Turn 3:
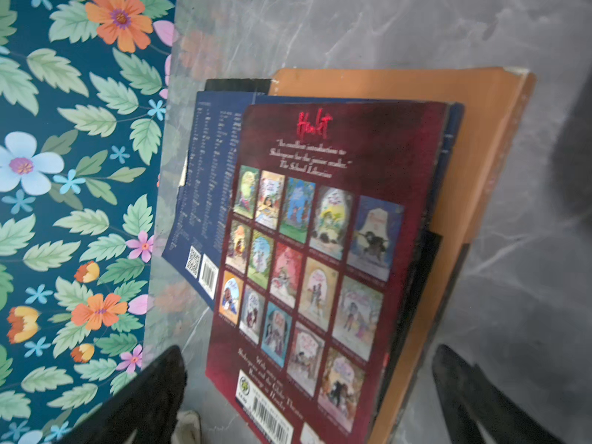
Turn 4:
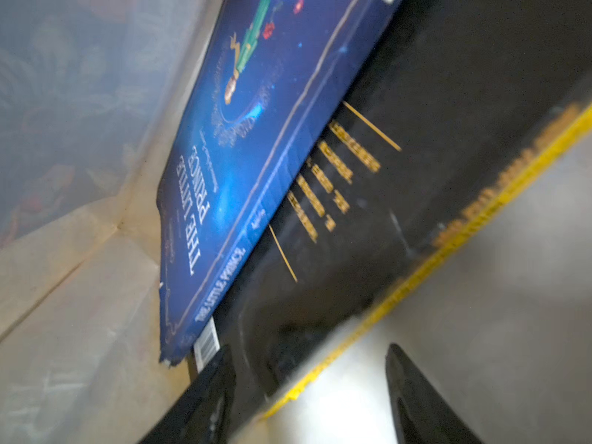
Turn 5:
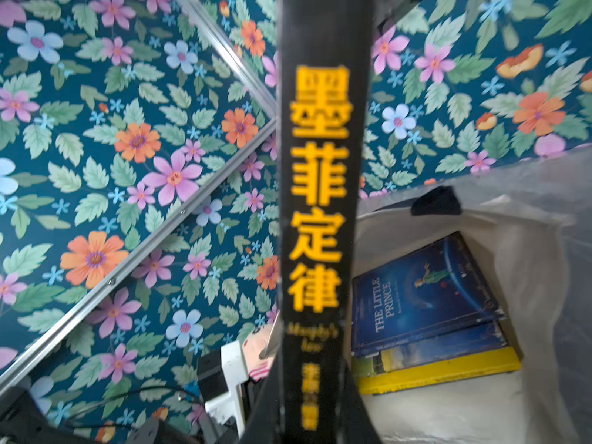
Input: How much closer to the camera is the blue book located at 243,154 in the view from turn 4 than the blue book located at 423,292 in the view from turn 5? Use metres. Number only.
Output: 0.245
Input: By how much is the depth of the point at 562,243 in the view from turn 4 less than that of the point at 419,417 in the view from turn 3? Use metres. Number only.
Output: 0.041
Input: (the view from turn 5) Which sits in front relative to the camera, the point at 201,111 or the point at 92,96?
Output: point at 92,96
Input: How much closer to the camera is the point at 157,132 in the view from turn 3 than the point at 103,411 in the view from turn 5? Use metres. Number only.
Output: 0.118
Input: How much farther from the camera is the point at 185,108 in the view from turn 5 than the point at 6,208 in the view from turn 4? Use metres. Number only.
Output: 0.585
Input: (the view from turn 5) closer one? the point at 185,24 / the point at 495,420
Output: point at 495,420
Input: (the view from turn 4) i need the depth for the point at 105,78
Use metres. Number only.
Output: 0.140
